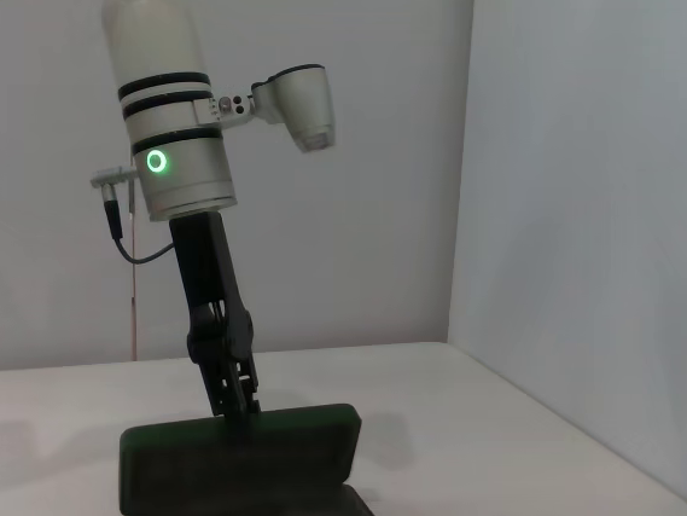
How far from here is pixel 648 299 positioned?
57.7cm

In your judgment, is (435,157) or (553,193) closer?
(553,193)

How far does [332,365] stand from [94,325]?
0.264m

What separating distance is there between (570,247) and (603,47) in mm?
174

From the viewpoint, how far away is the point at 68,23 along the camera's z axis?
2.381ft

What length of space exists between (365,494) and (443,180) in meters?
0.447

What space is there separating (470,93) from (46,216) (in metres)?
0.483

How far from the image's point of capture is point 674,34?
544 mm

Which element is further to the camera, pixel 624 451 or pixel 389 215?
pixel 389 215

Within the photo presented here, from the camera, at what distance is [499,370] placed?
80.3 centimetres

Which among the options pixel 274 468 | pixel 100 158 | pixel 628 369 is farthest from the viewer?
pixel 100 158

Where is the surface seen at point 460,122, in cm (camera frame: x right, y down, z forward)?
(14.0, -16.2, 87.5)

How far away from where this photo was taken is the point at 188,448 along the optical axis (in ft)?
1.486

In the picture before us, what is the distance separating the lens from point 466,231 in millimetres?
862

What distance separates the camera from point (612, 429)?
2.051 ft

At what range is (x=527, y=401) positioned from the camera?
73.4 centimetres

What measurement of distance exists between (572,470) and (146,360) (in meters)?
0.466

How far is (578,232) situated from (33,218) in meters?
0.538

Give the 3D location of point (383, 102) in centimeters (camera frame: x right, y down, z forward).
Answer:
(4.6, -18.0, 84.7)

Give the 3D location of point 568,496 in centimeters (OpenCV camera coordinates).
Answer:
(17.0, 18.0, 55.7)

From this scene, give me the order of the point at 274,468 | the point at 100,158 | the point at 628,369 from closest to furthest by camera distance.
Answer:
the point at 274,468, the point at 628,369, the point at 100,158

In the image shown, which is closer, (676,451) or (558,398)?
(676,451)

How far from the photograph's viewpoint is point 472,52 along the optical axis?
0.839 metres
